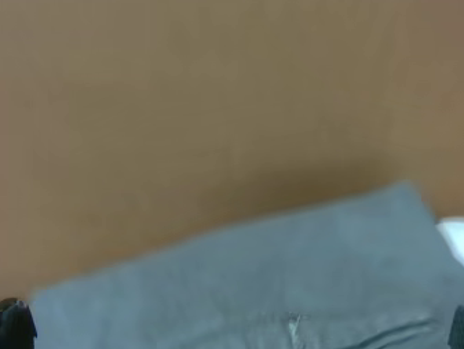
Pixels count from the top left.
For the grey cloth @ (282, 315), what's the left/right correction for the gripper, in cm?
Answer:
2.2 cm to the right
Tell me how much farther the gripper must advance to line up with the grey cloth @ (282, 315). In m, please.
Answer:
0.114 m
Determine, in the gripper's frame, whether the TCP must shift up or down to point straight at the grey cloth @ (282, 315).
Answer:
down
